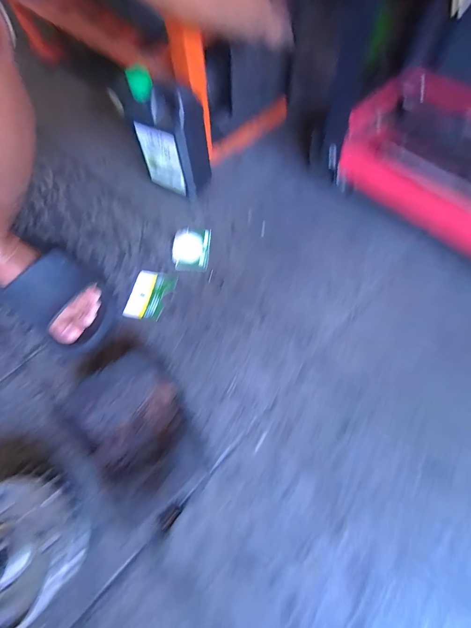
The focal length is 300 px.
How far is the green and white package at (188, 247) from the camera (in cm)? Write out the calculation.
Endpoints: (190, 229), (190, 270)
True span: about 7.1 cm
Apparent span = 270 - 229 = 41 px
Distance = focal length * true span / apparent span = 300 * 7.1 / 41 = 52.0 cm
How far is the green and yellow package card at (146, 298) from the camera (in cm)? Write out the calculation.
Endpoints: (159, 273), (140, 319)
True span: about 8.1 cm
Apparent span = sqrt((159 - 140)^2 + (319 - 273)^2) = 50 px
Distance = focal length * true span / apparent span = 300 * 8.1 / 50 = 48.6 cm
